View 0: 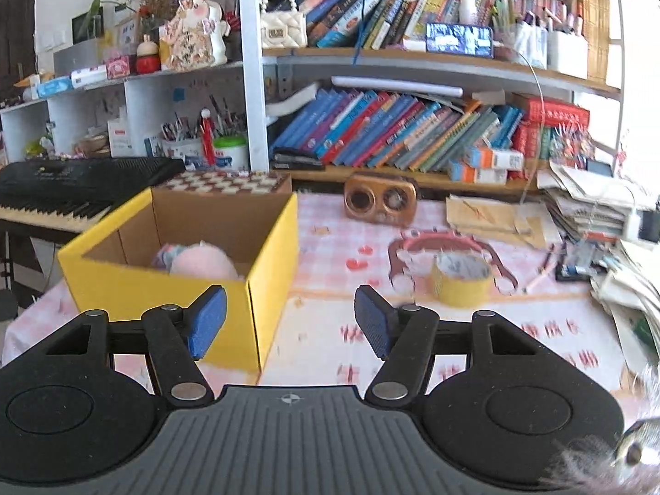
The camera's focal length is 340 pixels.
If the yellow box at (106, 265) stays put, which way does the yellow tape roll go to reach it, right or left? Left.
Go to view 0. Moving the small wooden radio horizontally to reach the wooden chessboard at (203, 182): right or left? Left.
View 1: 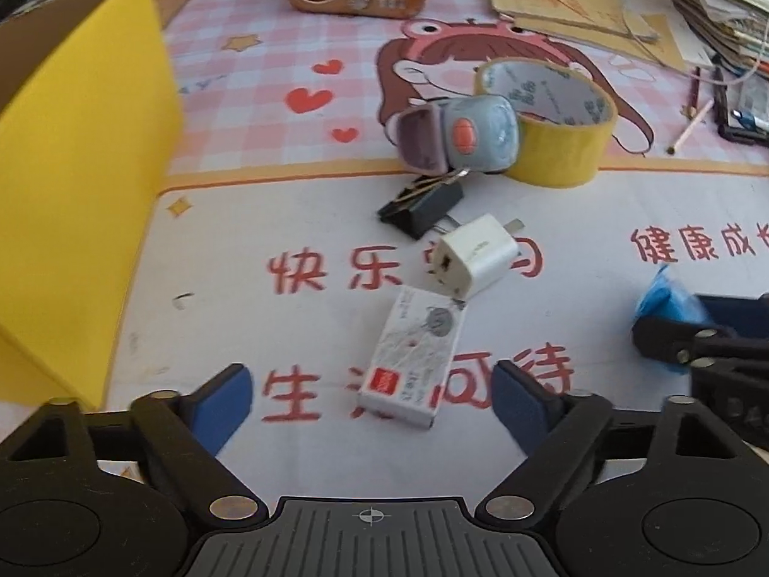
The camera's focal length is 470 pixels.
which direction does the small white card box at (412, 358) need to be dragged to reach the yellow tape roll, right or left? Right.
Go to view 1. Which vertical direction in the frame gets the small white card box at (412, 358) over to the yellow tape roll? Up.
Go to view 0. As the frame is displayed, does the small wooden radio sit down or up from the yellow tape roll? Up.
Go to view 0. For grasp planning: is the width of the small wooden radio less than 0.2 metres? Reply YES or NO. YES.
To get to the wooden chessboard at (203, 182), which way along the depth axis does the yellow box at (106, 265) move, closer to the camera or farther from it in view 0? Farther.
